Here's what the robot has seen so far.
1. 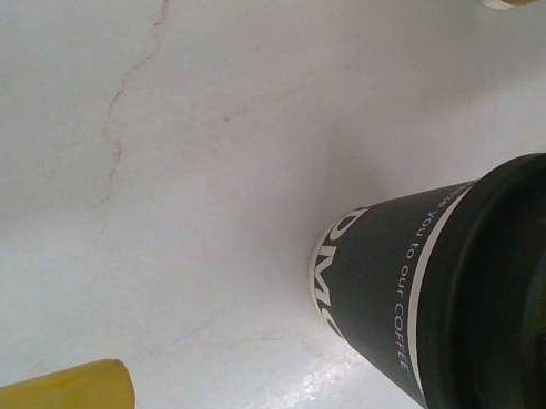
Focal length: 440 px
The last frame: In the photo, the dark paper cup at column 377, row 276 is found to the right of the gripper.
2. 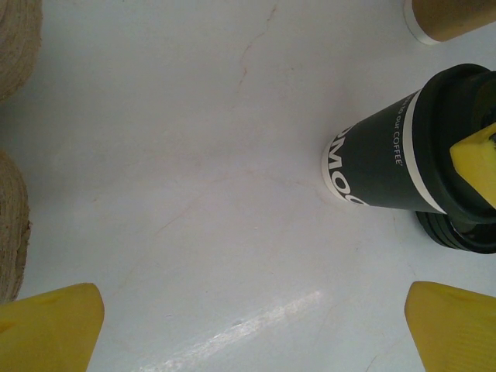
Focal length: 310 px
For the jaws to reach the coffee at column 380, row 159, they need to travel 3 inches to the right, 0 inches up and 4 inches forward.
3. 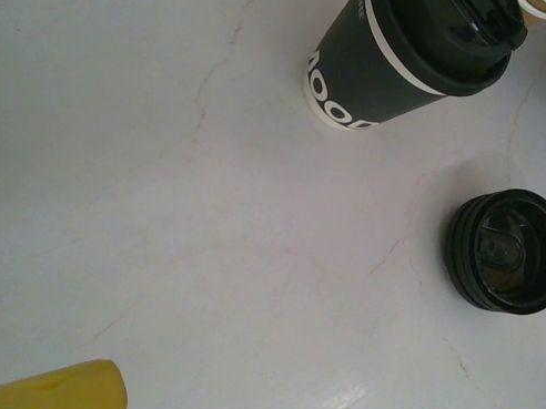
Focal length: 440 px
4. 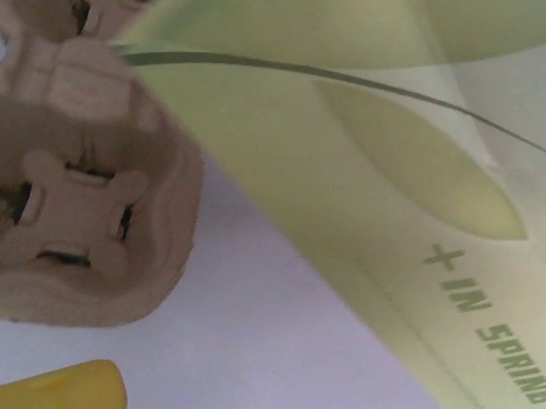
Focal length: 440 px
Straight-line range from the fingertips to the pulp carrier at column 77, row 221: 7 inches.
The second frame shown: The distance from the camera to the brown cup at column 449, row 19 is 11 inches.
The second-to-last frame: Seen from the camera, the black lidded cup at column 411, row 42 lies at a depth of 8 inches.
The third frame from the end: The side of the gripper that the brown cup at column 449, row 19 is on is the right.
